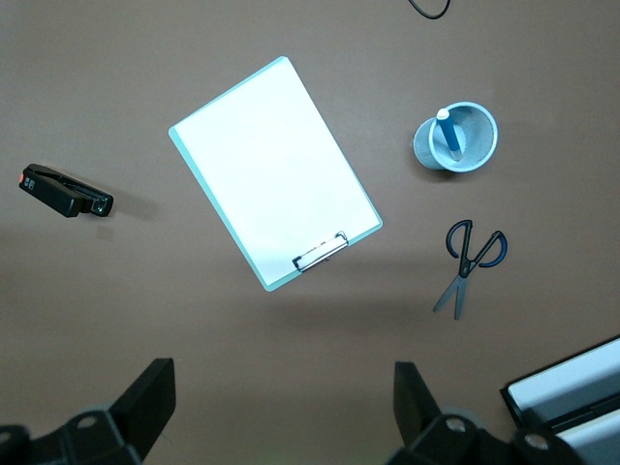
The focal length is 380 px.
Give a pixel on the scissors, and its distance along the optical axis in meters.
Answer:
(465, 268), 0.601 meters

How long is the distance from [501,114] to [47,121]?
72.2cm

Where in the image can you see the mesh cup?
(480, 145)

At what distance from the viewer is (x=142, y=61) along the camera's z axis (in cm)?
58.7

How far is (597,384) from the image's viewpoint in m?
0.598

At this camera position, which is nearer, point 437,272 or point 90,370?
point 437,272

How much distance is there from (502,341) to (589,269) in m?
0.179

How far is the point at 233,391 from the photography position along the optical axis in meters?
0.647

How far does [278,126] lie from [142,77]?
0.755ft

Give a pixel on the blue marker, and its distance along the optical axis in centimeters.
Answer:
[449, 135], 51.0 centimeters

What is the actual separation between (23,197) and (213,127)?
34.5 centimetres

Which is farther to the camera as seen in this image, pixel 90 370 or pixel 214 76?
pixel 90 370

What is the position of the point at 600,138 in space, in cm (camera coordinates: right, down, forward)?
(44.2, -14.8, 57.0)

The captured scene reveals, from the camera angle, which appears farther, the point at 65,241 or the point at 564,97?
the point at 65,241

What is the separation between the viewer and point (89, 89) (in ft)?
1.955

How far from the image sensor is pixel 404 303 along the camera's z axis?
2.018 feet

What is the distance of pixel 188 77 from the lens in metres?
0.587

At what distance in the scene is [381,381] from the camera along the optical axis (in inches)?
24.91

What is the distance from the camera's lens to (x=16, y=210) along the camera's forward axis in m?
0.625

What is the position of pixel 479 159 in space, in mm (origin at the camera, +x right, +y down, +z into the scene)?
(224, -101, 502)
